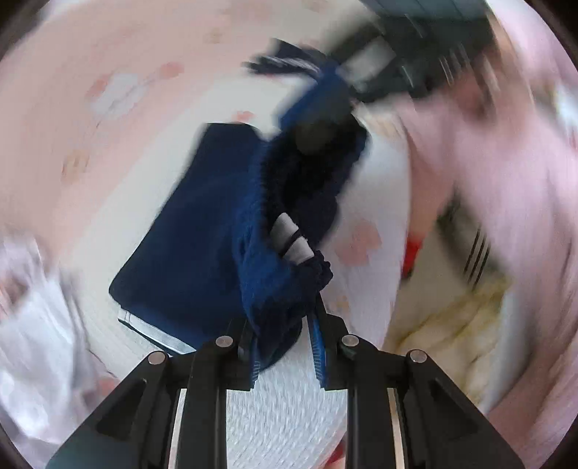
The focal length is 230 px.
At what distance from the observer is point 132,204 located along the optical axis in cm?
25.1

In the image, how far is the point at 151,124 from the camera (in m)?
0.343

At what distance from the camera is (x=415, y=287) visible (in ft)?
2.065

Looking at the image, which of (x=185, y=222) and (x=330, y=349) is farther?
(x=185, y=222)

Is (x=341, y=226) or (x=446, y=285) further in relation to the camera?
(x=446, y=285)

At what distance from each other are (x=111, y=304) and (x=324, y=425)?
245 mm

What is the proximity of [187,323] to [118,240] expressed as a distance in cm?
16.1

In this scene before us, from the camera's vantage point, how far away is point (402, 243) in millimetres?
213

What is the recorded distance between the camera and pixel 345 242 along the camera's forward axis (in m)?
0.215

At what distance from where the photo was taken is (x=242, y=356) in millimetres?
73

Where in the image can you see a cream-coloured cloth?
[448,327]

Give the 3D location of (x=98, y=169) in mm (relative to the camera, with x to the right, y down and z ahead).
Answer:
(-351, -124, 292)

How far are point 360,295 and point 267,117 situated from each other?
0.956ft

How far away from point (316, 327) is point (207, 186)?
0.650 feet

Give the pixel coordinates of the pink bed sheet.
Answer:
(107, 107)

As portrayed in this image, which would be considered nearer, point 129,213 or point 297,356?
point 297,356

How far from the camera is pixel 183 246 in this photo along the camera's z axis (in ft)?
0.646

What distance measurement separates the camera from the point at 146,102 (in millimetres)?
367

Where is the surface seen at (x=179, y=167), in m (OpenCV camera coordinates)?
(-0.151, -0.093, 0.277)
